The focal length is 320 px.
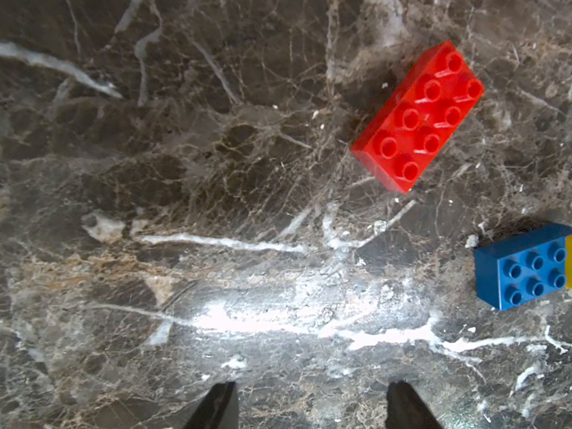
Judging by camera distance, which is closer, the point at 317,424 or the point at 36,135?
the point at 36,135

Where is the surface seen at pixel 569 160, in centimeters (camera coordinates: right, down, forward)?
(18.3, -3.3, 19.3)

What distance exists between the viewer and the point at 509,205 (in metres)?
0.191

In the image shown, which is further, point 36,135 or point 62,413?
point 62,413

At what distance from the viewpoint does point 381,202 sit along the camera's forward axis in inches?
6.91

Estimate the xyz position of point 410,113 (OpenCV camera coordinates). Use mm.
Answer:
(59, -44, 147)

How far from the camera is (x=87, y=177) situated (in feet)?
0.486

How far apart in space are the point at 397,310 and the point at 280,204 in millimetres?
95

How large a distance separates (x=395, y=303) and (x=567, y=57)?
17.3 cm

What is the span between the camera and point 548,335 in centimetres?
21.7

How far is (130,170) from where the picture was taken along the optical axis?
0.494ft

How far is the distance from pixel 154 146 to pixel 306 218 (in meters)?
0.079

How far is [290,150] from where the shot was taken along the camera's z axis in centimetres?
16.1

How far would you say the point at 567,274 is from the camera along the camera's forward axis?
18.2cm

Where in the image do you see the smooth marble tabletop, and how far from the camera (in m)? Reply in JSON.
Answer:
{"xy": [104, 227], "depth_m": 0.153}

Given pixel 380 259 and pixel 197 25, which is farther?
pixel 380 259

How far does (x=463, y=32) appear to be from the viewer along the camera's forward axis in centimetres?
16.6

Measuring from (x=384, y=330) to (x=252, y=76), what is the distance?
0.501ft
